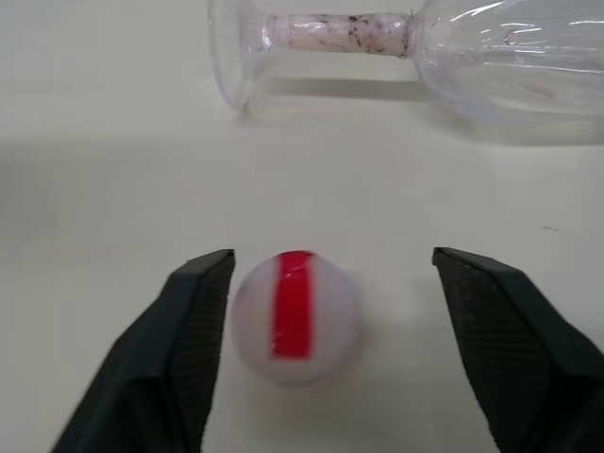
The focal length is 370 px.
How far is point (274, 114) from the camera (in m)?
0.176
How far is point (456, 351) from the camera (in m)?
0.084
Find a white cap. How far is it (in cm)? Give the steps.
Location: (295, 315)
Edge pixels: (256, 372), (335, 267)
Span in the image = sqrt((335 - 256)^2 + (372 - 267)^2) = 131 px
Real span: about 3.4 cm
Distance = focal length * real span / span in the image = 370 * 3.4 / 131 = 9.6 cm
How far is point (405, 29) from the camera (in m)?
0.149
